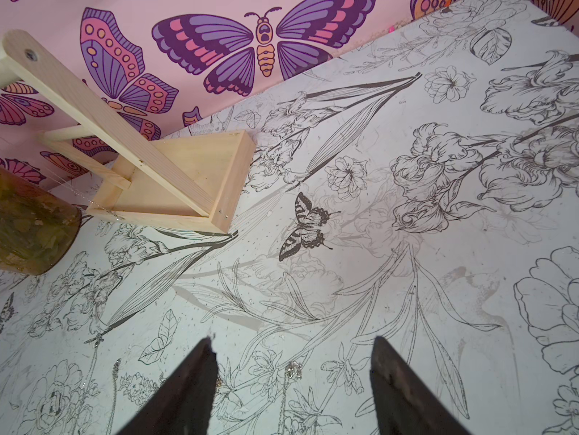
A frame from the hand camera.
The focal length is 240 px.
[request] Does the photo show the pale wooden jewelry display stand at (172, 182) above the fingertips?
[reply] yes
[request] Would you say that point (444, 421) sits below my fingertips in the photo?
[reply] yes
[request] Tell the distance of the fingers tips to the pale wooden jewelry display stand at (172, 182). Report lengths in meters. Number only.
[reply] 0.241
